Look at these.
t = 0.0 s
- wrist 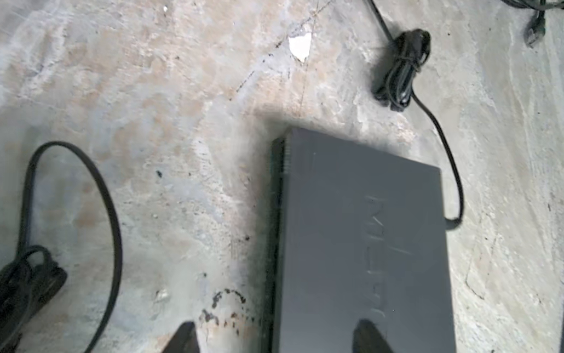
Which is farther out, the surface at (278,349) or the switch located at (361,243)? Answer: The switch located at (361,243).
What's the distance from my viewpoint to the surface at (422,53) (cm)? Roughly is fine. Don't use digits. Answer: Twenty-four centimetres.
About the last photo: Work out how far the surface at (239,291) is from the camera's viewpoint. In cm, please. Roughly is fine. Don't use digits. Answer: Seventeen centimetres.
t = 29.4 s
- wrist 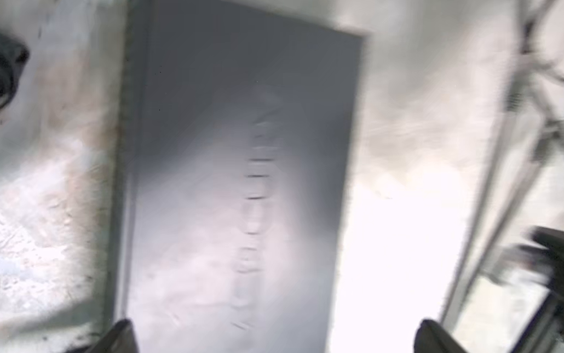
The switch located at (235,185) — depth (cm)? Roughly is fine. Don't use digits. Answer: Fifteen centimetres.
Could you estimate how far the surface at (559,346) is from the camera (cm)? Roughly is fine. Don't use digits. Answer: Forty-one centimetres.
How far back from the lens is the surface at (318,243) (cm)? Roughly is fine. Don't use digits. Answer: Eighteen centimetres.
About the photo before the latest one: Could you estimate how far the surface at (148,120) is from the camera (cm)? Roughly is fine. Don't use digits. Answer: Sixteen centimetres.
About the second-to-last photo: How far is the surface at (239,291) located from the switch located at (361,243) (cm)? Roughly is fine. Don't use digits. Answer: Six centimetres.
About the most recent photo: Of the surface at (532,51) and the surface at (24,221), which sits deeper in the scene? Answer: The surface at (532,51).
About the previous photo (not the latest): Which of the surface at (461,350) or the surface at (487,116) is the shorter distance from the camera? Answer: The surface at (461,350).
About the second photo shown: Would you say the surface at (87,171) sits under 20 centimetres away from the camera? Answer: Yes.
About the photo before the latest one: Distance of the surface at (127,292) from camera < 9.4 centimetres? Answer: No.
